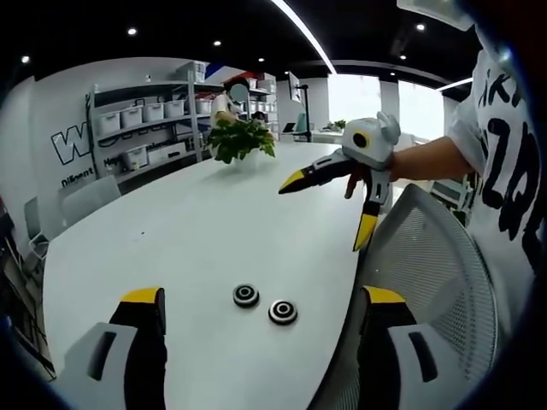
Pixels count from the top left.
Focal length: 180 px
For my depth test, please say which of the spot at pixel (273,301) and the spot at pixel (305,85) is the farther object.
1: the spot at pixel (305,85)
2: the spot at pixel (273,301)
=> 1
Find the distance between the spot at pixel (131,218) and the camera.
1: 10.3 inches
2: 22.5 inches
=> 2
Of the spot at pixel (163,262) and the spot at pixel (223,73), which is a longer way from the camera?
1: the spot at pixel (223,73)
2: the spot at pixel (163,262)
=> 1
I need to know which of the spot at pixel (167,96) and the spot at pixel (261,234) is farther from the camera.
1: the spot at pixel (167,96)
2: the spot at pixel (261,234)
=> 1
